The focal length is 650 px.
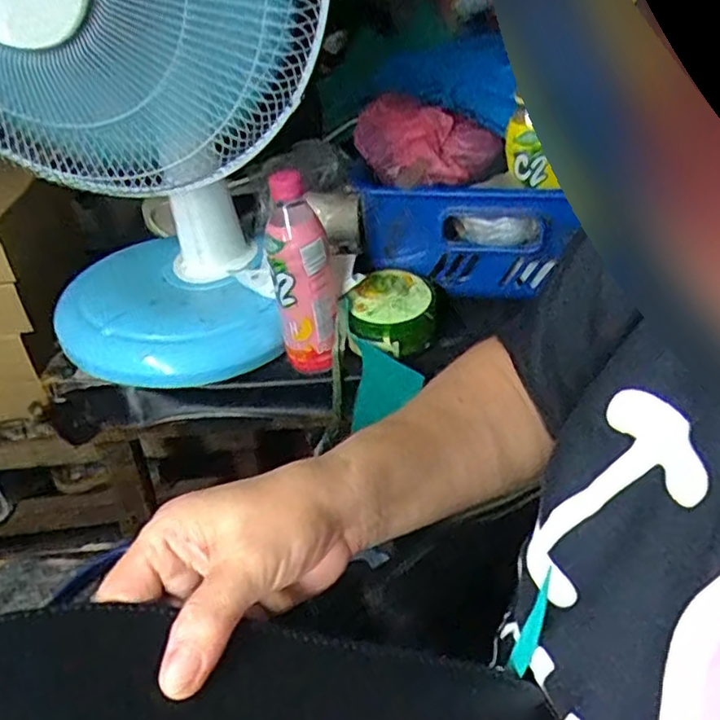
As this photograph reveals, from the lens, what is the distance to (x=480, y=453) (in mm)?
366

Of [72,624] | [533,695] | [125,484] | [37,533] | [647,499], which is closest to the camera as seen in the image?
[647,499]

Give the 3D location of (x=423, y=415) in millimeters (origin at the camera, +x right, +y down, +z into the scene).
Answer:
(36, 31, 360)

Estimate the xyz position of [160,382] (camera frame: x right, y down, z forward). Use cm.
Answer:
(-20.7, 2.3, 66.8)

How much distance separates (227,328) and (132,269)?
0.573 ft

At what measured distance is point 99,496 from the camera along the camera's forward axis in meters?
1.103

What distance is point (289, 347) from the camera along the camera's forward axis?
2.226 feet

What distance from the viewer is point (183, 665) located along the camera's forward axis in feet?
0.774

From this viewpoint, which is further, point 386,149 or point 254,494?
point 386,149

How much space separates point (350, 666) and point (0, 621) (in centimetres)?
13.4

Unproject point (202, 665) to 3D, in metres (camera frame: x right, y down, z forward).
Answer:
(-0.058, 0.112, 0.237)

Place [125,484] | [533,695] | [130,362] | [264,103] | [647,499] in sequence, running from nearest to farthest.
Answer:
[647,499], [533,695], [264,103], [130,362], [125,484]

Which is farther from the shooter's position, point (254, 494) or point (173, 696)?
point (254, 494)

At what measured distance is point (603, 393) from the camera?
248 millimetres

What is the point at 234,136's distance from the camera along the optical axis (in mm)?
557

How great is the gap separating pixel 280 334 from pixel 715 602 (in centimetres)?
55.1

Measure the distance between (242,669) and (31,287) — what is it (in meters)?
0.720

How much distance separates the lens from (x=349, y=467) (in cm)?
30.3

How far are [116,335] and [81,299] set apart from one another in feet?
0.289

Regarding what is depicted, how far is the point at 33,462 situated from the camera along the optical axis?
0.965 metres

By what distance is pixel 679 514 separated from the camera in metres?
0.211

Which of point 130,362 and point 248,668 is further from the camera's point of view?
point 130,362
